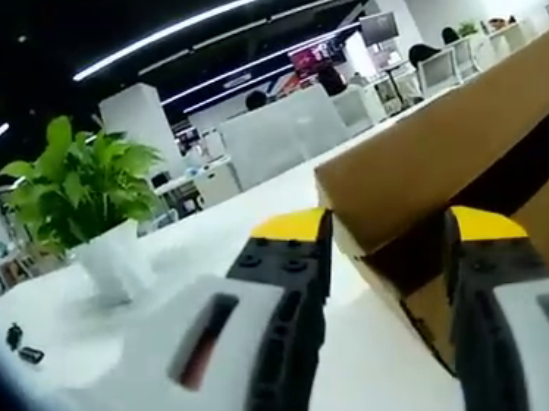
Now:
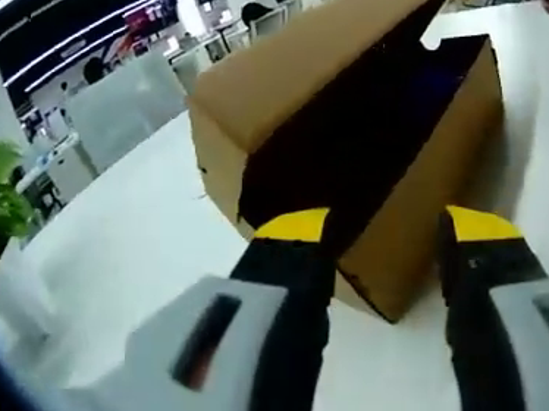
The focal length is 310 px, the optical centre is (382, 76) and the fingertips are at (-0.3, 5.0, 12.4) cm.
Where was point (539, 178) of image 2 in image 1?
out of view
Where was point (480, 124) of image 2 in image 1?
out of view
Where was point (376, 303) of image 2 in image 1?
[438, 345]
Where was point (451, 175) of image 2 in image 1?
out of view
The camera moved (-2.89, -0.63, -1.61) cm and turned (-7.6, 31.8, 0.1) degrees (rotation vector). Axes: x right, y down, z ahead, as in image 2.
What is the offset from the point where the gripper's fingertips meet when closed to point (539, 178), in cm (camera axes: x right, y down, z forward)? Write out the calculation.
In image 1: out of view, so can't triangulate
Depth ≈ 23.9 cm
Right of the camera ≈ 14.0 cm
Down from the camera ≈ 9.0 cm
Offset = (right, down, depth) - fingertips = (14.0, 9.0, 23.9) - (-0.3, 5.0, 12.4) = (14.3, 4.0, 11.5) cm
Between the fingers? no
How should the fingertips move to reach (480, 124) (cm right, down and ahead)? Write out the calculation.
In image 1: out of view, so can't triangulate
Depth ≈ 29.1 cm
Right of the camera ≈ 9.7 cm
Down from the camera ≈ 4.7 cm
Offset = (right, down, depth) - fingertips = (9.7, 4.7, 29.1) - (-0.3, 5.0, 12.4) = (10.0, -0.3, 16.7) cm
Between the fingers? no
